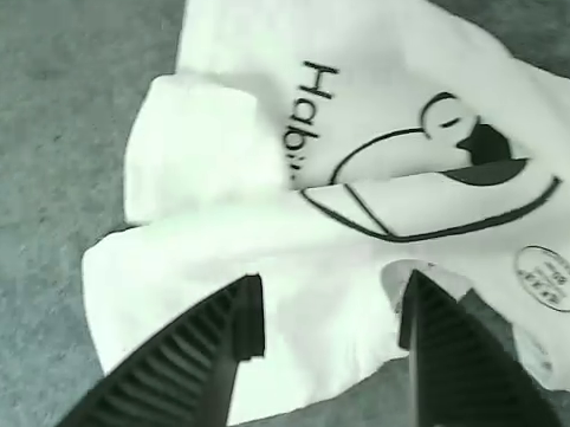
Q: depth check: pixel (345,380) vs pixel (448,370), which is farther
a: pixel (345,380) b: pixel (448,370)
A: a: pixel (345,380)
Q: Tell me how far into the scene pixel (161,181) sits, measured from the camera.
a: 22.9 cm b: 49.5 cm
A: a: 22.9 cm
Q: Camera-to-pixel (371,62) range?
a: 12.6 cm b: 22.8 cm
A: b: 22.8 cm
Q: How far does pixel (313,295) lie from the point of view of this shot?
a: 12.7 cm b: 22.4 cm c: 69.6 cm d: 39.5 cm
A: b: 22.4 cm
